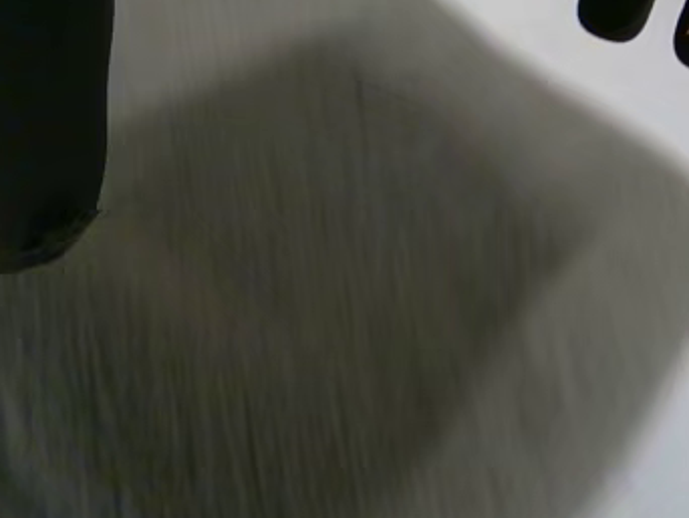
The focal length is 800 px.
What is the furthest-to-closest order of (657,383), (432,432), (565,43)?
(565,43) > (657,383) > (432,432)

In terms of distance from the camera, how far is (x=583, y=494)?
0.209 meters

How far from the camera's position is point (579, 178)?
288 millimetres

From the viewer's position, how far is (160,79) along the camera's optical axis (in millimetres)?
231

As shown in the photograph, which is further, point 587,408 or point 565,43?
point 565,43

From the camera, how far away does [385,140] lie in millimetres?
256

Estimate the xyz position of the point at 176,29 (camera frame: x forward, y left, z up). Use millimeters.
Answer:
(246, 52, 71)

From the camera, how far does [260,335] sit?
0.197 metres

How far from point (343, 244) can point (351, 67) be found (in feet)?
0.260

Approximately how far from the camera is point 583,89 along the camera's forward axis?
0.335 m

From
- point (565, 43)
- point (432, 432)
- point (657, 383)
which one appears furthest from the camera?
point (565, 43)

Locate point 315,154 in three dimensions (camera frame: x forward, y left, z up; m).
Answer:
(0.239, 0.009, 0.032)

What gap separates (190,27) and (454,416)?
14.3 cm

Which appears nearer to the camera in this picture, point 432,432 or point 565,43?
point 432,432

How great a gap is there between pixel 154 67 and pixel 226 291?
7.7cm

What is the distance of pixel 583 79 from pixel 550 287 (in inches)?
5.32

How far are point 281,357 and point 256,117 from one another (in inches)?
3.10

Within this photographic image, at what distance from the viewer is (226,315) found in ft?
0.645

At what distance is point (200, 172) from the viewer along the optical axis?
218mm

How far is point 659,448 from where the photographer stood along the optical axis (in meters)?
0.227

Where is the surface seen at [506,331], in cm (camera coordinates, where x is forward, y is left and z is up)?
(22.9, -4.7, -2.1)

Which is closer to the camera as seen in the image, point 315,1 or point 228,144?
point 228,144
